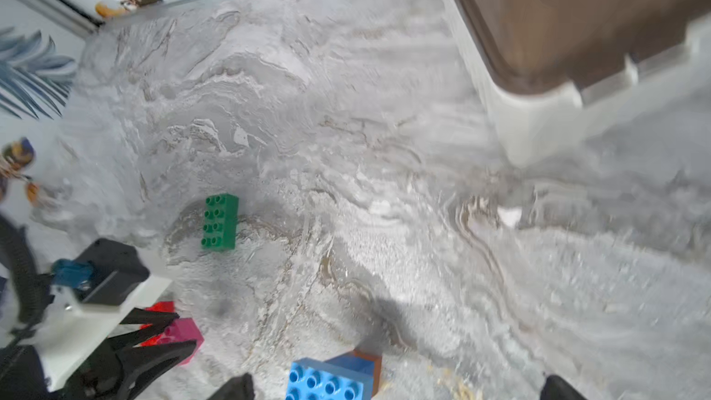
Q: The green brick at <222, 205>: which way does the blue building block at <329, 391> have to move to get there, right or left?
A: Left.
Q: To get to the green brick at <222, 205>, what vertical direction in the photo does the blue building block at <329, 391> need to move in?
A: Up.
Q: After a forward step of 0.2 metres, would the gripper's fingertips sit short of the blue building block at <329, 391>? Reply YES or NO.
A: NO.
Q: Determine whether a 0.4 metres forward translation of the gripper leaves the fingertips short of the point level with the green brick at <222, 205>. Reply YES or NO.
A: NO.
